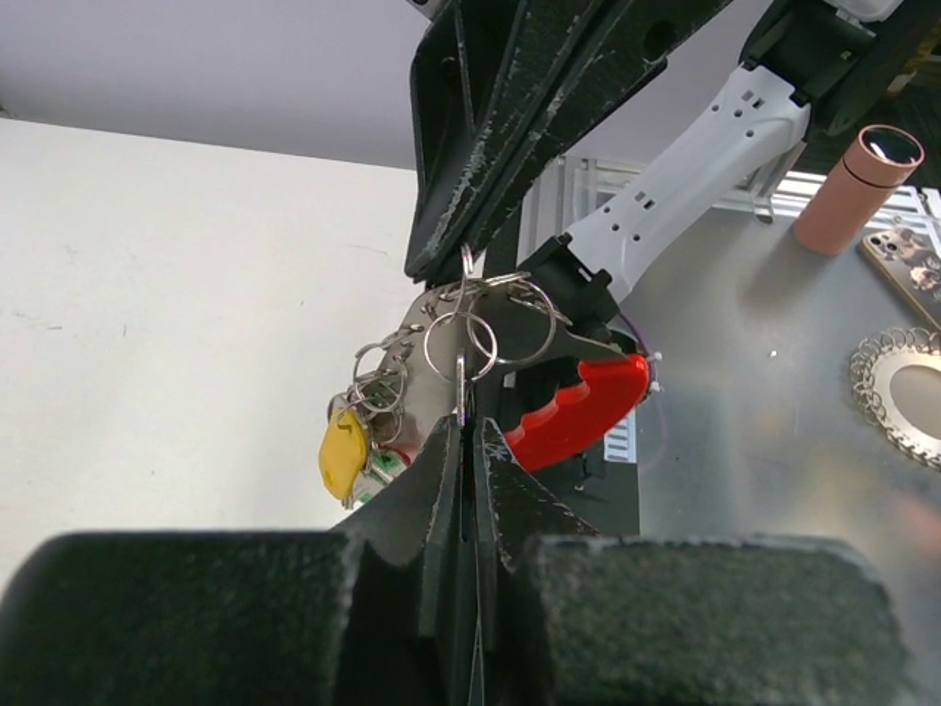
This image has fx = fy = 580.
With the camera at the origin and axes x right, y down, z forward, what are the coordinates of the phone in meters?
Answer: (0.500, -0.103, 0.651)
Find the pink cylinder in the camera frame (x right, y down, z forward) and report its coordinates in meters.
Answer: (0.398, -0.186, 0.594)
